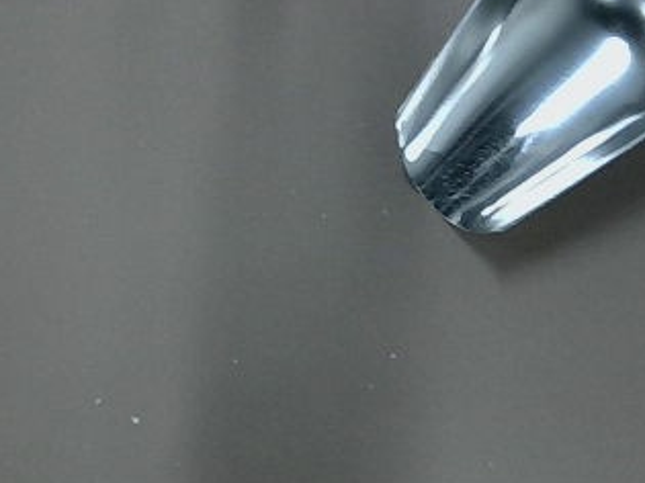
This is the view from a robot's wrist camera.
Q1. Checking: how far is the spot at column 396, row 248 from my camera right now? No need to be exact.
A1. 17 in or so.

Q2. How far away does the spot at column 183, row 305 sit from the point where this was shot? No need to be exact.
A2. I'd say 17 in.

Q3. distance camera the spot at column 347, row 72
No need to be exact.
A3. 17 in.

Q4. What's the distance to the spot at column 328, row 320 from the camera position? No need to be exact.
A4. Depth: 17 in.

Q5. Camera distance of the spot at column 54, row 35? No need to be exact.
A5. Roughly 19 in from the viewpoint.

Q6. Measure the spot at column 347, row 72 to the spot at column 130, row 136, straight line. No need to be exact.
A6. Straight line: 4 in.

